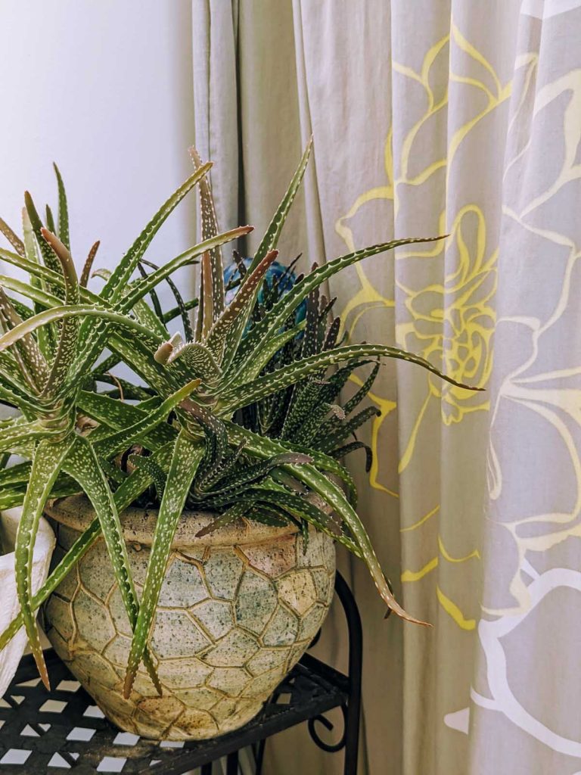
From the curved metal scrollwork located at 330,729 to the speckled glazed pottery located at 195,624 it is 13.6 inches.
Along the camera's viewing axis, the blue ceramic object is 40.5 inches out.
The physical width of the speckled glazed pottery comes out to 8.9 inches.
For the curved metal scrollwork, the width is 1.7 inches.
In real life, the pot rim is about 7.7 inches long.
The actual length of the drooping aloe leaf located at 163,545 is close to 7.6 inches.
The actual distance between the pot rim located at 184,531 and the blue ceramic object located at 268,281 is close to 11.8 inches.
